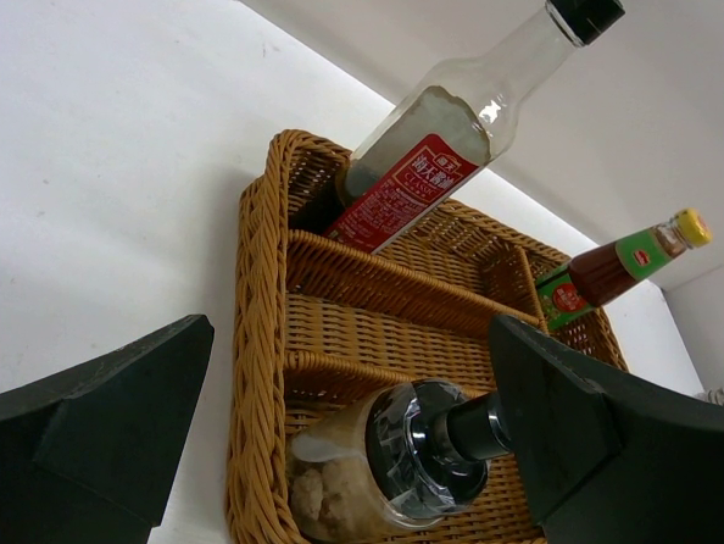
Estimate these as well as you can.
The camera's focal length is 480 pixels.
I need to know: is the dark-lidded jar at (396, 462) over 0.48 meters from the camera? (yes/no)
No
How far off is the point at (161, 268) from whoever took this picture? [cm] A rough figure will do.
About 30 centimeters
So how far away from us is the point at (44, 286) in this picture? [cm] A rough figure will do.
About 26 centimeters
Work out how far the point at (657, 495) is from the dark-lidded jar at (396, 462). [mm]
About 140 millimeters
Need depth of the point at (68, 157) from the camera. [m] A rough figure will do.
About 0.30 meters
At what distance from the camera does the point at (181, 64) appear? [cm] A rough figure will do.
About 41 centimeters
